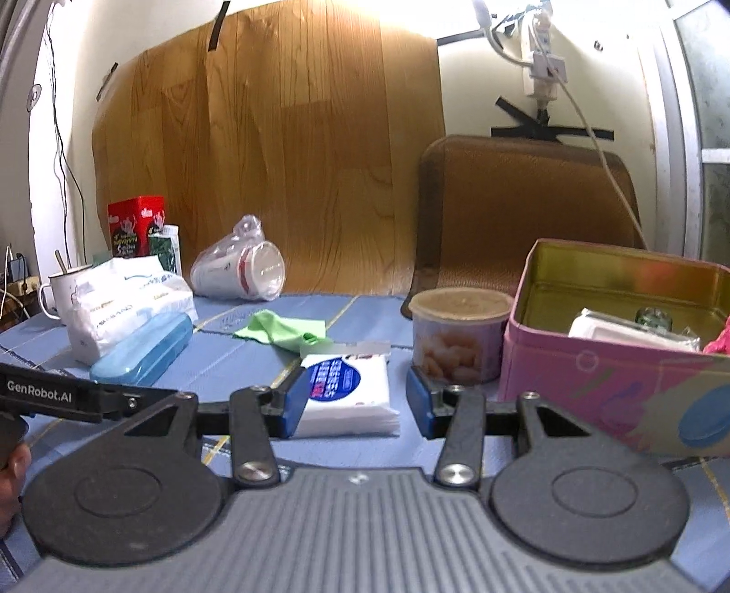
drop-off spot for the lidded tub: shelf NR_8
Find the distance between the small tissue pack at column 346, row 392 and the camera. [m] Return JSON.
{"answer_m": 0.212}
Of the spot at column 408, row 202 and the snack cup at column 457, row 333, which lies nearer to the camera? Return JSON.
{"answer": "snack cup at column 457, row 333"}
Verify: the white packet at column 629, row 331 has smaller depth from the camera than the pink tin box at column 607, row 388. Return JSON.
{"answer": false}
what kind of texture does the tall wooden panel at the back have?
it has visible wood grain running up and down in planks.
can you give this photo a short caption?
robot gripper at a cluttered table
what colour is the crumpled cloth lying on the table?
it's light green.
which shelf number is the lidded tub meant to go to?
shelf NR_8
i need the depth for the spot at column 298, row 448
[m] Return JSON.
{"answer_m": 0.179}
